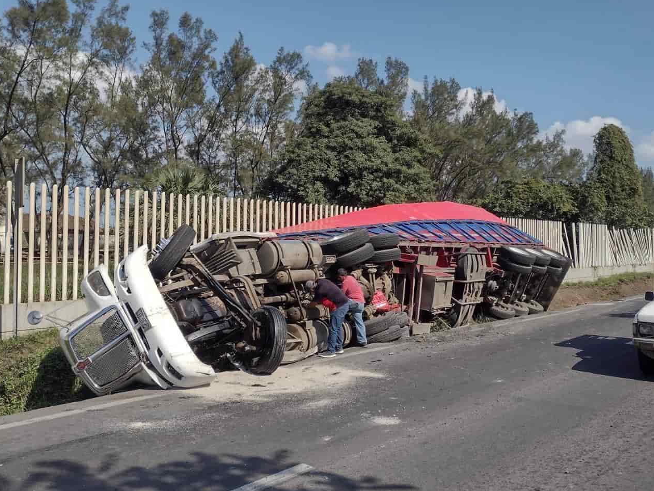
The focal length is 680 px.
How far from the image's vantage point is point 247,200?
1382 cm

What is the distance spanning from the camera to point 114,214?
11.5 meters

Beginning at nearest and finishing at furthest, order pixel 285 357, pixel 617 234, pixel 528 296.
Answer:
pixel 285 357 < pixel 528 296 < pixel 617 234

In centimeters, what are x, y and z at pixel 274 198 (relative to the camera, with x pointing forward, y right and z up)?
(2775, -217, 194)

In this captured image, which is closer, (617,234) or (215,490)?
(215,490)

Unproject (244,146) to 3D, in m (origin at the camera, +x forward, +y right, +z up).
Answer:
(35.20, -4.33, 5.16)

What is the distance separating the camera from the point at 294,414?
269 inches

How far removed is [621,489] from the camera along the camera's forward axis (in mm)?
5073

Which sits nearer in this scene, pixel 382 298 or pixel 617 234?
pixel 382 298

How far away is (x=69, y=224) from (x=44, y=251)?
78 centimetres

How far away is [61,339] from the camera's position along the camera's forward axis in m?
7.44

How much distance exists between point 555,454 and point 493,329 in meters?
7.92

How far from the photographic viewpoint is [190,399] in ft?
24.1

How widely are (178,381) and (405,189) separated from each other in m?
20.9

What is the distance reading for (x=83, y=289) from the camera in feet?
25.7

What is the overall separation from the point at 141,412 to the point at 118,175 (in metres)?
27.7

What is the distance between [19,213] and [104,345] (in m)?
3.26

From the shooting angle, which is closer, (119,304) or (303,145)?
(119,304)

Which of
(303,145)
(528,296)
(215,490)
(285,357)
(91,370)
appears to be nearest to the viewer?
(215,490)

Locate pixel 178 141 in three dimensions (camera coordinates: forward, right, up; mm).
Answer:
(34514, -7630, 5346)

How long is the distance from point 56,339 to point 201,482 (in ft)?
19.6

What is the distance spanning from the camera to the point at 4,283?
9.90m

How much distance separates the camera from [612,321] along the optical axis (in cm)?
1534
